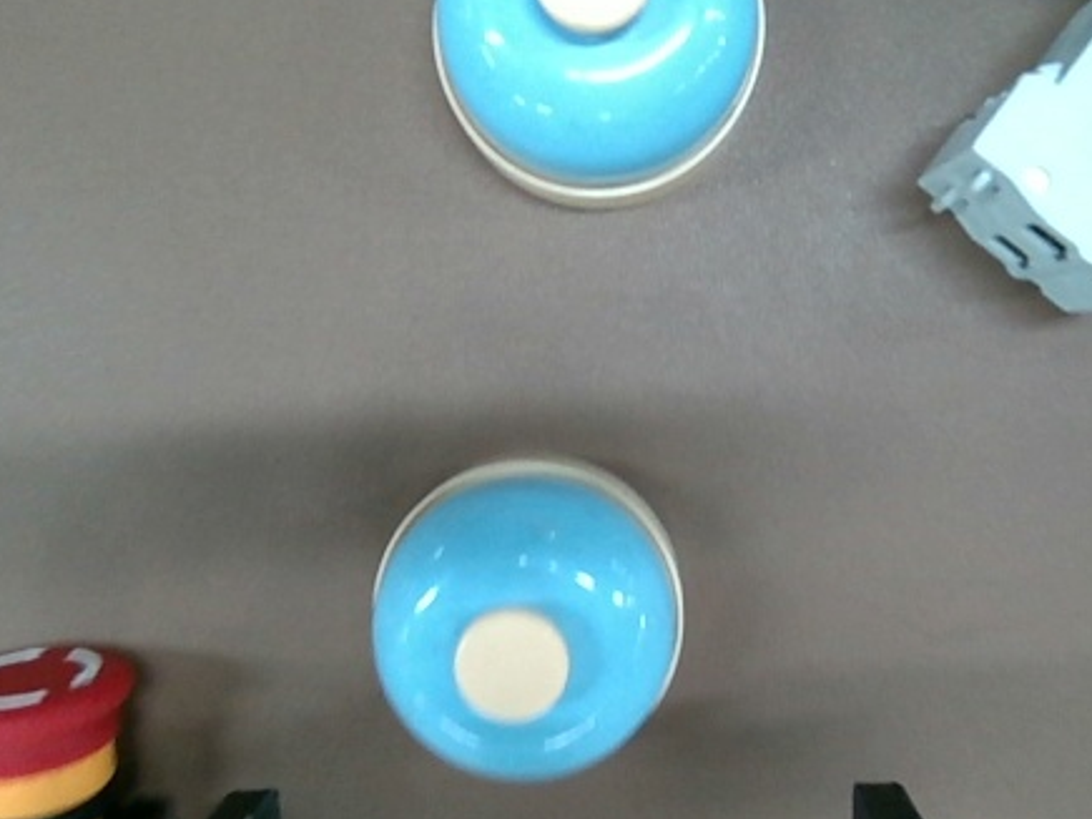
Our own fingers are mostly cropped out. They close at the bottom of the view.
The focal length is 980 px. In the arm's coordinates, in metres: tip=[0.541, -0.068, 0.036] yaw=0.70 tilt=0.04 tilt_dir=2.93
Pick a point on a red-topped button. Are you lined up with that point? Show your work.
Red-topped button: at (18, 712)
Going straight down, the gripper lands at: (572, 771)
Gap right in the picture: about -0.105 m
Gap up in the picture: about 0.011 m
Picture right, in the arm's axes = (cos(yaw), sin(yaw)) = (cos(0.70), sin(0.70)) = (0.765, 0.644)
Picture up, in the arm's axes = (-sin(yaw), cos(yaw)) = (-0.644, 0.765)
Move = gap right * picture right + gap up * picture up = -0.105 * (0.765, 0.644) + 0.011 * (-0.644, 0.765) = (-0.087, -0.059) m
Target = tip + move = (0.541, -0.068) + (-0.087, -0.059) = (0.454, -0.127) m
Length of the move = sqrt((-0.087)^2 + (-0.059)^2) = 0.105 m
Lined up (within 0.02 m)? 0.105 >= 0.02, so no
